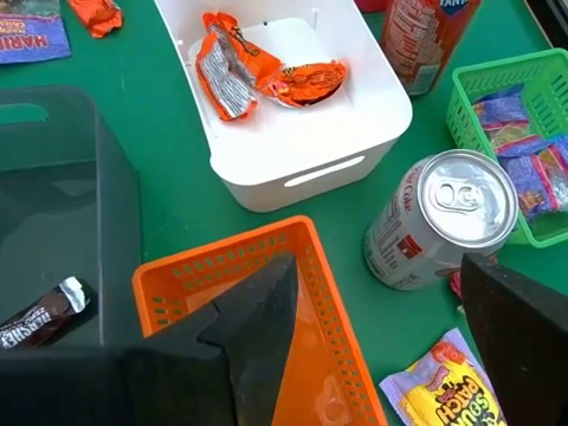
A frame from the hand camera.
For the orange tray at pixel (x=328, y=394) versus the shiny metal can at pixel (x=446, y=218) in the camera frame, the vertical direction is down.
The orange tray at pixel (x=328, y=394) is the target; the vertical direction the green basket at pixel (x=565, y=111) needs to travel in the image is down.
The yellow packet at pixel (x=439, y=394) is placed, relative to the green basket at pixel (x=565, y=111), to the left in this shot.
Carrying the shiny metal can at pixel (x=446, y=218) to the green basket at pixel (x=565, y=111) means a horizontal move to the right in the frame.
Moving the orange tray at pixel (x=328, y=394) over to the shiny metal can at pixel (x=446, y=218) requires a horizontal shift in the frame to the right.
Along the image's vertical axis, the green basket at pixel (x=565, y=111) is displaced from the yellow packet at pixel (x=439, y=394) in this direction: up.
